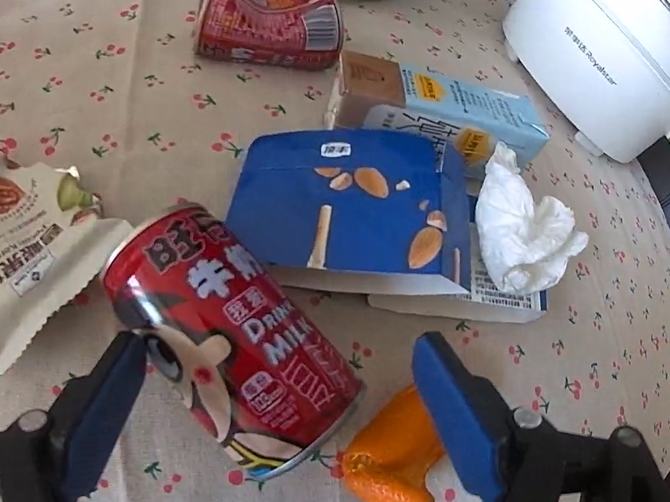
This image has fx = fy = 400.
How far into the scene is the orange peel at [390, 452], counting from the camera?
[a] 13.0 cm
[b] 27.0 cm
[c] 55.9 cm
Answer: a
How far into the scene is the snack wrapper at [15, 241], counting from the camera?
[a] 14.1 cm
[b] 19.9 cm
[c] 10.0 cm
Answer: a
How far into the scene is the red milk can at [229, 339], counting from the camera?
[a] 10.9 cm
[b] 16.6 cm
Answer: a
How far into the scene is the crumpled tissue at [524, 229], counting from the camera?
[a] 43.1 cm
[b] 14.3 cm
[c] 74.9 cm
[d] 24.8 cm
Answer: b
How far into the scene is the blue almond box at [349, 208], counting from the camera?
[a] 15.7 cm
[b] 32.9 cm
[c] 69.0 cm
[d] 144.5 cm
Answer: a
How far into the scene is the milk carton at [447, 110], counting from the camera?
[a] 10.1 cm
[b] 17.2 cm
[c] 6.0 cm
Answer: b
